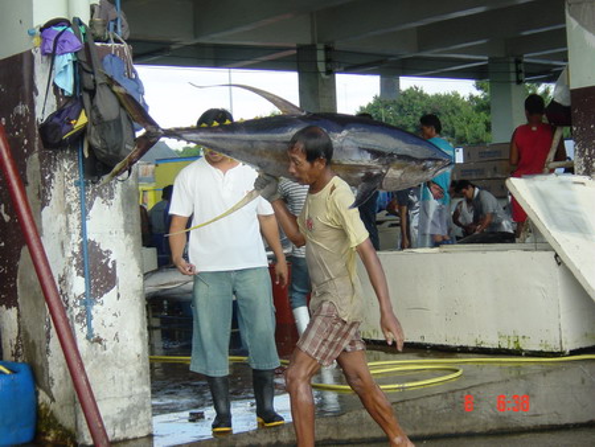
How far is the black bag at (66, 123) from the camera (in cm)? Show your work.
Edge pixels: (42, 145), (84, 108)
True span ≈ 30.7 cm
Span in the image = √((84 − 42)² + (145 − 108)²) = 56 px
Focal length ≈ 1050 px
Distance from the camera = focal length × true span / span in the image = 1050 × 30.7 / 56 = 575.6 cm
